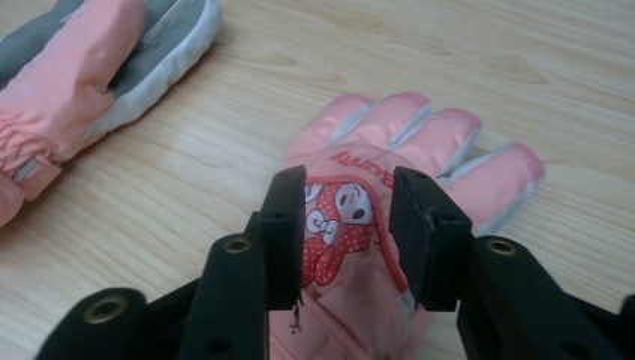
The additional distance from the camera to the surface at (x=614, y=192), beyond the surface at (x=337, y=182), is 6.3 centimetres.
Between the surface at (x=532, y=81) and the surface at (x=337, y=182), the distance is 18.8 centimetres.
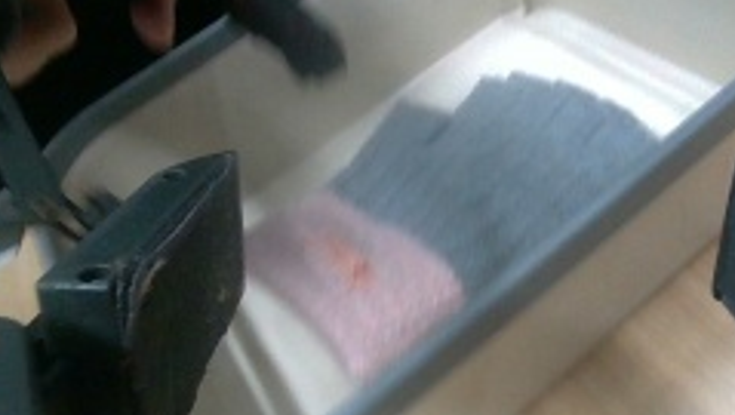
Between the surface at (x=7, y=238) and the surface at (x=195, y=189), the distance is 37.0 centimetres.
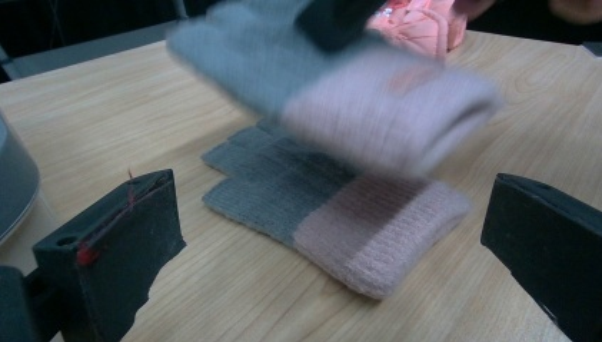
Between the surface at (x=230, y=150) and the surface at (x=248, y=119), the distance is 5.6 centimetres.
